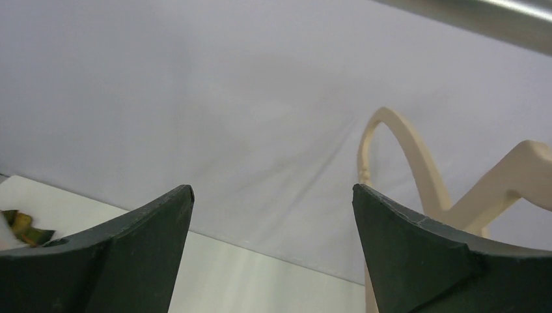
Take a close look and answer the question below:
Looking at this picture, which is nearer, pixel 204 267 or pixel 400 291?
pixel 400 291

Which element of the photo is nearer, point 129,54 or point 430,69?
point 430,69

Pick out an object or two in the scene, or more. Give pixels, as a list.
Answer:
- metal rail [469,13]
- hanging beige hanger [416,154]

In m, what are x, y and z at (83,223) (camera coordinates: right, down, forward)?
(-0.372, 0.129, 0.543)

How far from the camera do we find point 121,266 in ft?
0.26

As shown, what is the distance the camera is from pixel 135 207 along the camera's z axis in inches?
22.97

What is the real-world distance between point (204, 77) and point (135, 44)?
0.328 ft

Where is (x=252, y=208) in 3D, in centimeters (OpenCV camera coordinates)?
(-4.2, 9.4, 52.2)

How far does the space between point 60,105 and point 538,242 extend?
0.82 metres

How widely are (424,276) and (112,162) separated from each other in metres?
0.55

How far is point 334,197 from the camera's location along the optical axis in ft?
1.56

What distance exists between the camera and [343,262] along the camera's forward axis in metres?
0.57

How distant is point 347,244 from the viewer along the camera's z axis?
0.54 m

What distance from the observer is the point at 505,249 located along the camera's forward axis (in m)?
0.07

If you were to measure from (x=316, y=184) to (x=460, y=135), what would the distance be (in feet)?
0.70

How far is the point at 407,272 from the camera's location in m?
0.09

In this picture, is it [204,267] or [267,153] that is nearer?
[267,153]

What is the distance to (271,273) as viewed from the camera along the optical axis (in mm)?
570
